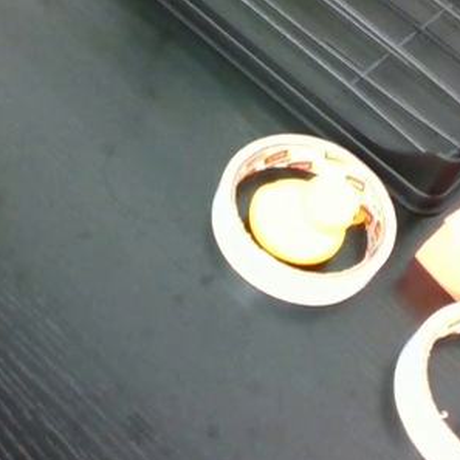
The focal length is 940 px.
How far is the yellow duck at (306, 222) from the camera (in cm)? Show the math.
Actual size ≈ 4.4 cm
Edges: (301, 180), (312, 265)
Apparent size = √((312 - 301)² + (265 - 180)²) = 86 px
Distance from the camera = focal length · actual size / apparent size = 940 · 4.4 / 86 = 48.1 cm
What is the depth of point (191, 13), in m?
0.557
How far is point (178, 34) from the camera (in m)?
0.555
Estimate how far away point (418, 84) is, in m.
0.556
